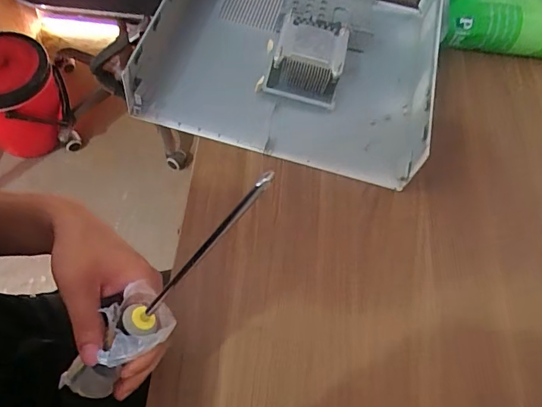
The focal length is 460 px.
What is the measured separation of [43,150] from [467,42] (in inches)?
39.30

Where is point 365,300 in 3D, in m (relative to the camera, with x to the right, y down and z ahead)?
(0.092, 0.096, 0.458)

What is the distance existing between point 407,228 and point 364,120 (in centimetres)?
14.8

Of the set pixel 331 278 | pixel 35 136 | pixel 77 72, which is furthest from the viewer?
pixel 77 72

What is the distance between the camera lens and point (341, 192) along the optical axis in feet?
1.687

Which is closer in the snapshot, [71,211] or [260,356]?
[71,211]

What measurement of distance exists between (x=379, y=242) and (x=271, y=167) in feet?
0.469

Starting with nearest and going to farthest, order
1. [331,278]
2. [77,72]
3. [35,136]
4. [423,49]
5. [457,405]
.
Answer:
[457,405] → [331,278] → [423,49] → [35,136] → [77,72]

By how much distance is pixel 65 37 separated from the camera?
1.389 meters

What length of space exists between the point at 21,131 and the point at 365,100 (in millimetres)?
887

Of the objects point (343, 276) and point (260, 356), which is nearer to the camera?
point (260, 356)

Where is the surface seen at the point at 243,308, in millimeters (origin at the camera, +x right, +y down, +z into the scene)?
(-27, 101, 436)

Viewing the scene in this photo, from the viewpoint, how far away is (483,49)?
2.157 feet

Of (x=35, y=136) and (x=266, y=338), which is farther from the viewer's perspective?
(x=35, y=136)

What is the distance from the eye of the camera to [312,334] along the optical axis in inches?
17.08

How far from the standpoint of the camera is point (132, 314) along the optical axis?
0.293 m

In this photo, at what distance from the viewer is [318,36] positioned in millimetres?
562

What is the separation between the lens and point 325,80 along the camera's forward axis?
0.563 metres

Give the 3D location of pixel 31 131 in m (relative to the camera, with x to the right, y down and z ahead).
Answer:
(-0.589, -0.177, 1.076)

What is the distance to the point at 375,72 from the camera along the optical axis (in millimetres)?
628

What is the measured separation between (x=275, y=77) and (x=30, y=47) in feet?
2.389

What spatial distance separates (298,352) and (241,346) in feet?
0.173

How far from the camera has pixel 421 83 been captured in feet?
2.029
